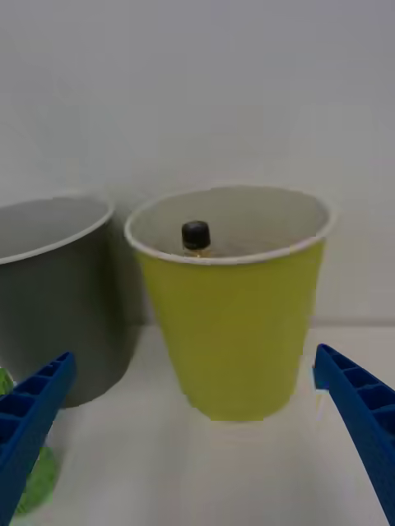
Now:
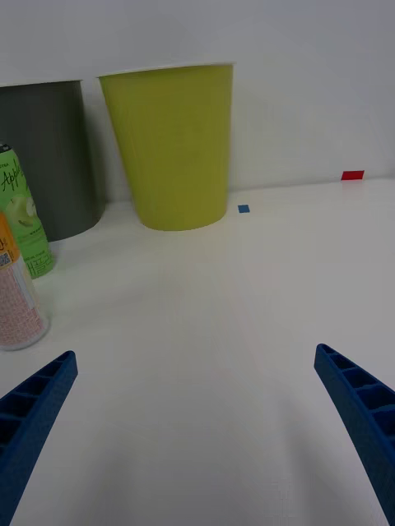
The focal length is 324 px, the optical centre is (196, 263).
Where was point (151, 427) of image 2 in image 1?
out of view
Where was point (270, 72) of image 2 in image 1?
[384, 196]
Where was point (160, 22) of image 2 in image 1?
[229, 133]
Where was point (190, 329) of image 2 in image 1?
out of view
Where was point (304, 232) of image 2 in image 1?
out of view
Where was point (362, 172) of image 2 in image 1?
out of view
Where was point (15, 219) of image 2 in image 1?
out of view
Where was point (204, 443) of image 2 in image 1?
out of view
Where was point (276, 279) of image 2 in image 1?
out of view
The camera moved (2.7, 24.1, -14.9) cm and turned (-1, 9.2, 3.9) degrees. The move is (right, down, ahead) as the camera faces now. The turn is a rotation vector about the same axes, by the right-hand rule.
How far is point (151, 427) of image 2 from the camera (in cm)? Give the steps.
In image 1: out of view, so can't triangulate
Estimated depth ≈ 23.4 cm
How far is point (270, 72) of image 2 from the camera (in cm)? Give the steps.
In image 1: (384, 196)
Lens distortion: small
With the camera's turn undone = (384, 196) rotated by (1, -9.2, -3.9) degrees = (316, 185)
Parallax in y = 185 − 72 = 113 px
Pixels from centre = 185 − 263 = -78 px
Depth = (focal length × move down − pixels from centre × move ahead) / parallax = (324 × 24.1 − (-78) × (-14.9)) / 113 = (7808.4 − 1162.2) / 113 = 6646.2 / 113 = 58.8 cm
